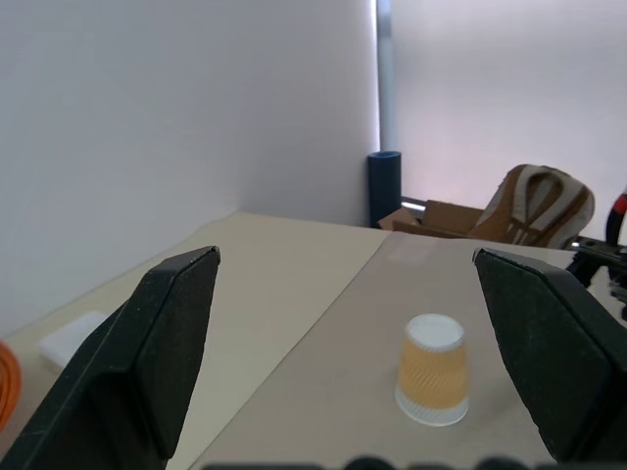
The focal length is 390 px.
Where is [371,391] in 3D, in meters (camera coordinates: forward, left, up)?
(0.395, -0.060, -0.159)

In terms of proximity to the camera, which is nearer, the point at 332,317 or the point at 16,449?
the point at 16,449

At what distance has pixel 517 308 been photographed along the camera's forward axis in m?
0.083

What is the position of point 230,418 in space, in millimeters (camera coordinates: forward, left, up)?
(380, 81, -181)

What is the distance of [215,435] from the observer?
0.363m

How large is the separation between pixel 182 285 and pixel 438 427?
1.132ft

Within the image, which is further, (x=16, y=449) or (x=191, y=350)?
(x=191, y=350)

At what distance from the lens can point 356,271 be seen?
0.635m

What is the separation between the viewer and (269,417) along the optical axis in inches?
14.84

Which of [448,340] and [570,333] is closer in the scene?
[570,333]

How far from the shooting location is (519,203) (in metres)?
1.036

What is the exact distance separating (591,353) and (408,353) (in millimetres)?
314

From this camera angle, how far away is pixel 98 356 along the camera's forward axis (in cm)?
6.0

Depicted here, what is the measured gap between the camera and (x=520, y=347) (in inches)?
3.23

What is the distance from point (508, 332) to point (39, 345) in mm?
560

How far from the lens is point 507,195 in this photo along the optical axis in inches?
41.41

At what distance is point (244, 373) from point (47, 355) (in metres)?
0.243

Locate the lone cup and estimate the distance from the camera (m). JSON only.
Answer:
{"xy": [431, 372], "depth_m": 0.353}
